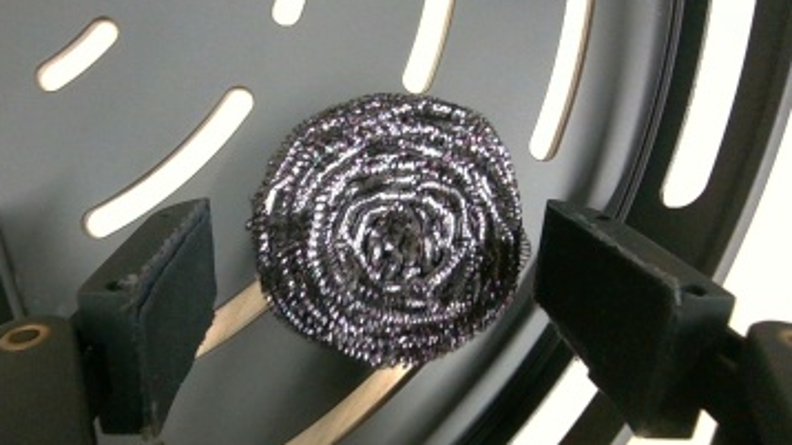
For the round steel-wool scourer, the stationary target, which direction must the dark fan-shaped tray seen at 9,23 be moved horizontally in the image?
right

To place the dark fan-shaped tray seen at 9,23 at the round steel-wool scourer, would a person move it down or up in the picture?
down

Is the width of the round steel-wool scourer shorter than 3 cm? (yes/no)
no

